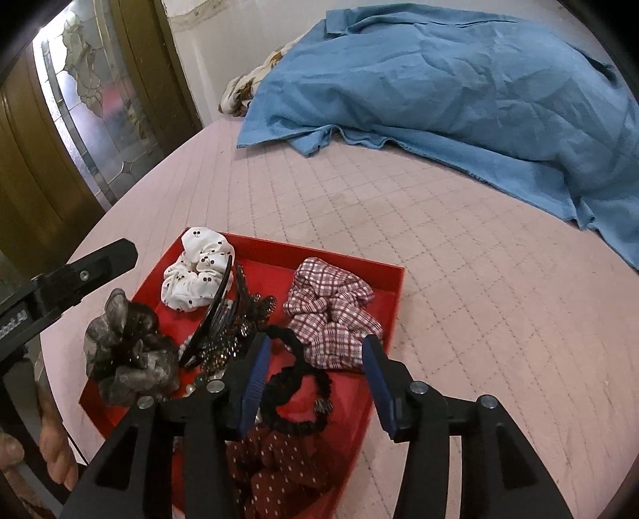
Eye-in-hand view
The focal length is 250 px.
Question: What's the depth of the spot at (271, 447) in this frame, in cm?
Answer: 12.1 cm, roughly.

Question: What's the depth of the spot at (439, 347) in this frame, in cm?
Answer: 17.8 cm, roughly.

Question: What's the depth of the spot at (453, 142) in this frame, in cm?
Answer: 32.8 cm, roughly.

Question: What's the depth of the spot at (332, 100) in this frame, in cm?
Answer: 37.3 cm, roughly.

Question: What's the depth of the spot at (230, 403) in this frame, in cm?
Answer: 7.1 cm, roughly.

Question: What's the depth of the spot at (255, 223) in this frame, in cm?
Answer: 29.4 cm, roughly.

